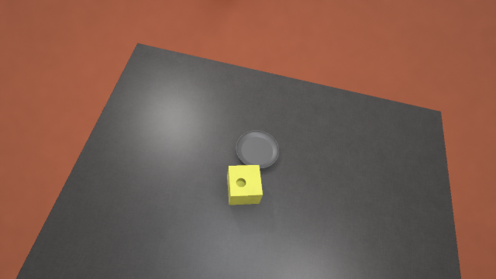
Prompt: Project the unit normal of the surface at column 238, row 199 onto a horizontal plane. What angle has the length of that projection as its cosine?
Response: about 1 deg

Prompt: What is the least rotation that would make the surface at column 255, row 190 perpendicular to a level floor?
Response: about 90 deg

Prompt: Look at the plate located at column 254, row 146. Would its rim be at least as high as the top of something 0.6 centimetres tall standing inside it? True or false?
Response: true

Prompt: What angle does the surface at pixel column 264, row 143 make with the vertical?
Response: about 89 deg

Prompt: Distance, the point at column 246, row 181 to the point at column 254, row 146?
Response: about 17.2 centimetres

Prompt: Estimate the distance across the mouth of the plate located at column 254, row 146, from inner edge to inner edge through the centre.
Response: about 13.4 centimetres

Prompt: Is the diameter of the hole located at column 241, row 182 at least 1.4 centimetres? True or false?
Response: true

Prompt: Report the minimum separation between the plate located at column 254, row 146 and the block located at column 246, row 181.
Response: about 1.6 centimetres

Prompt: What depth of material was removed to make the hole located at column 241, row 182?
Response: about 2.0 centimetres

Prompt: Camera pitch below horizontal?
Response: about 59 deg

